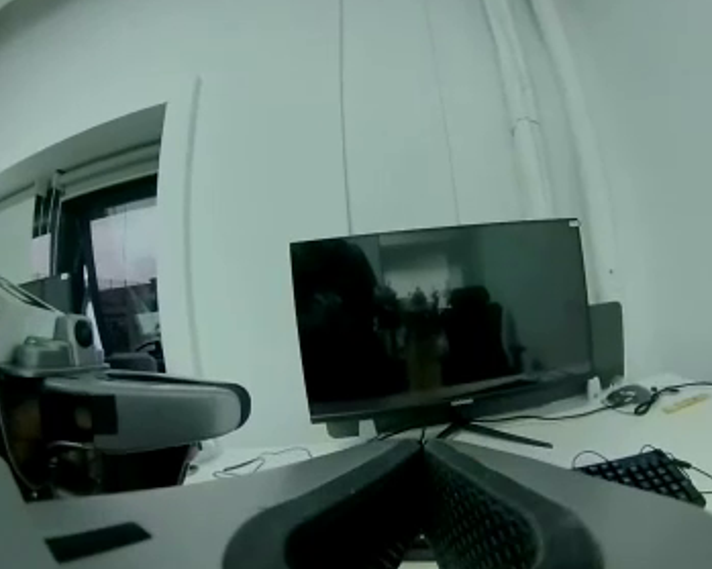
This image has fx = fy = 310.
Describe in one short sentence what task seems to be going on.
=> No clear task is under way; the gripper is just facing a desk with its jaws empty.
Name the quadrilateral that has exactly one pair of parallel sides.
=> A trapezoid (trapezium in British English)
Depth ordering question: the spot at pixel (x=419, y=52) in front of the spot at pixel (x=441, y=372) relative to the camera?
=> No
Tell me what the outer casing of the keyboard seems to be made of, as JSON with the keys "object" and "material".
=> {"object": "keyboard", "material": "plastic"}
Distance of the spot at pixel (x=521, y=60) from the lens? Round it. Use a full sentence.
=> The spot at pixel (x=521, y=60) appears at a camera distance of 0.78 m.
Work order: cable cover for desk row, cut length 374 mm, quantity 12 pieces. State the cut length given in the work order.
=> 374 mm
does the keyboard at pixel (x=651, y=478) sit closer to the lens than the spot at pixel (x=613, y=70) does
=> Yes
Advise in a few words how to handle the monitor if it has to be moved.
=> Hold the frame, don't press the screen
